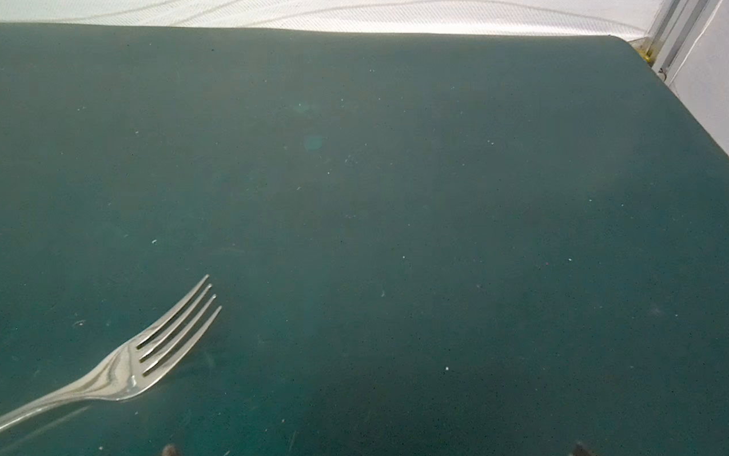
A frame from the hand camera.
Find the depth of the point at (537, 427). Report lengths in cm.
Roughly 16.0 cm.
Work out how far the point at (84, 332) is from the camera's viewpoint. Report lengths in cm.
It's about 18.3 cm away.
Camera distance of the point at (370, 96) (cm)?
Depth: 32.9 cm.
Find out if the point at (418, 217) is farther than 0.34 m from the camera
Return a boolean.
False
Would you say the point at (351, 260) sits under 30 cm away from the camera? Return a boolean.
True
